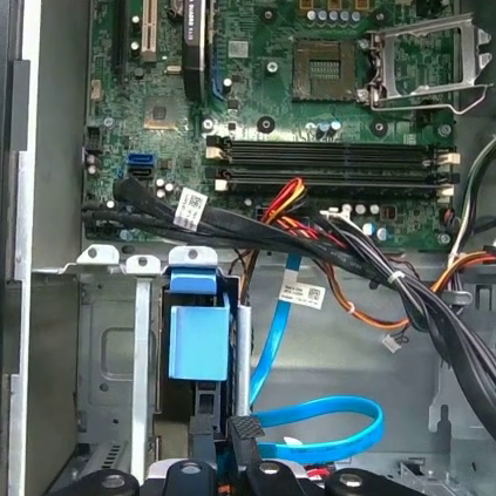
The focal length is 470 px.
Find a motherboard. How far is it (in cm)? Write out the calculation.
Pixel: (323, 90)
Edge pixels: (87, 111), (452, 111)
Apparent span = 452 - 87 = 365 px
Physical span ≈ 24.1 cm
Depth = focal length × physical span / apparent span = 470 × 24.1 / 365 = 31.0 cm
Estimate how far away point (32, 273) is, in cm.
16.1
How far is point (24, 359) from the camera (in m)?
0.158
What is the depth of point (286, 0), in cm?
31.2
